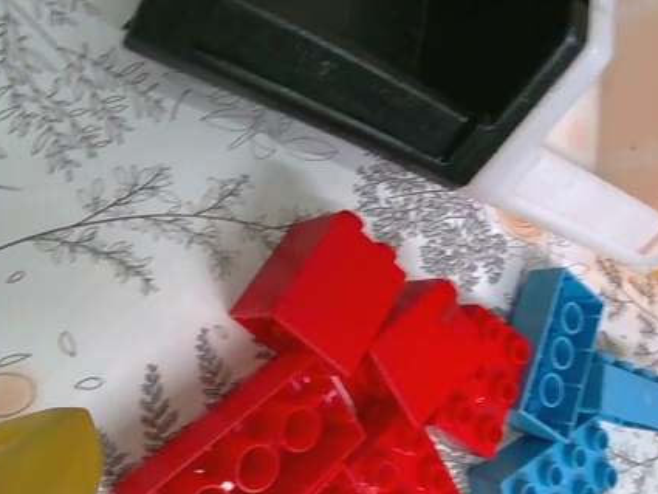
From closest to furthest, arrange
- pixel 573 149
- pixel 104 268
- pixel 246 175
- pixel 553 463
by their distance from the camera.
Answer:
pixel 104 268, pixel 246 175, pixel 553 463, pixel 573 149

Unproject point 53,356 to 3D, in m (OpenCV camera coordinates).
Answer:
(-0.073, 0.029, 0.169)

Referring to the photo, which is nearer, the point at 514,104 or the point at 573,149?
the point at 514,104

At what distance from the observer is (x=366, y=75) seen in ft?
0.584

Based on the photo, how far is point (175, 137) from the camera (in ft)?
0.626

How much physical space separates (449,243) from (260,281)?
88mm

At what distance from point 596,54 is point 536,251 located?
11.1 centimetres

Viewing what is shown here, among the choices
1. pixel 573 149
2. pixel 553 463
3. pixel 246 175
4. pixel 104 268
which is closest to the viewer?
pixel 104 268

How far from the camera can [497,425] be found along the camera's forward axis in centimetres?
21.7

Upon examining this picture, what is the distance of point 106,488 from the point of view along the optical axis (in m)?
0.172

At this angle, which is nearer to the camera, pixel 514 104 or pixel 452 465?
pixel 514 104

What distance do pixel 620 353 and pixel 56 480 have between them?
0.911 ft

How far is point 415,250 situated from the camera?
0.235m

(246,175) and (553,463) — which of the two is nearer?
(246,175)

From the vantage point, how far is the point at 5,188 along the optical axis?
16.6 centimetres

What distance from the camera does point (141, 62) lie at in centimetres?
18.7

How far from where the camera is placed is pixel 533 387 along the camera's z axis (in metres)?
0.233

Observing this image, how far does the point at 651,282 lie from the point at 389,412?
0.201 m

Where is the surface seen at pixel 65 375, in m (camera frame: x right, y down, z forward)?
(-0.070, 0.034, 0.170)

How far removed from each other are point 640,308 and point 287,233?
0.212 meters

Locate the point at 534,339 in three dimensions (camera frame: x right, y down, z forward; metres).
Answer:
(0.082, 0.037, 0.236)

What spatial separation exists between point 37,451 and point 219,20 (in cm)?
11.3

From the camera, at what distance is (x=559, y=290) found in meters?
0.250
